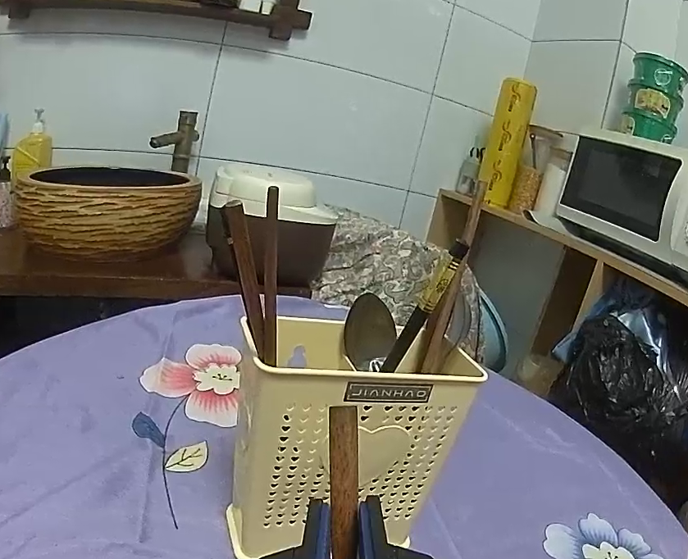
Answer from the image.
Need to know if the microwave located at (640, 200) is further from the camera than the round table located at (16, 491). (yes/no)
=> yes
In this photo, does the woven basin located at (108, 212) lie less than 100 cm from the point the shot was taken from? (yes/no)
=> yes
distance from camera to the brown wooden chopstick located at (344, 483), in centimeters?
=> about 11.3 cm
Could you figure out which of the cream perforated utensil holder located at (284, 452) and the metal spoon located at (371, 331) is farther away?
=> the metal spoon
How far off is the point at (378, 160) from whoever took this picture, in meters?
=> about 1.371 m
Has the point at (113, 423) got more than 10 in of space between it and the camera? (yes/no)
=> yes
